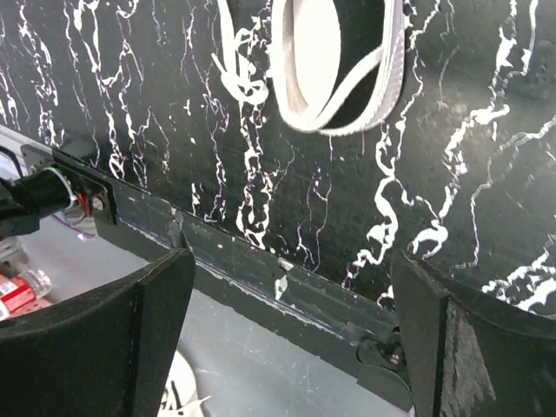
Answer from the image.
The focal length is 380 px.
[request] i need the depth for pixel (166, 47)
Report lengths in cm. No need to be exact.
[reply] 36 centimeters.
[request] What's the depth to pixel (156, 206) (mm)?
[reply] 495 millimeters.
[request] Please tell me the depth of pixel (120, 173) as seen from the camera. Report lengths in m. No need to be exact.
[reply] 0.50 meters.
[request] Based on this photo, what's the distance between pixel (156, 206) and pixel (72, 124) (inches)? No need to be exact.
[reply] 6 inches.
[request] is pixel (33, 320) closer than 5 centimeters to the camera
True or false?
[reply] False.
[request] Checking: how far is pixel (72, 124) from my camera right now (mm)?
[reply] 514 millimeters.
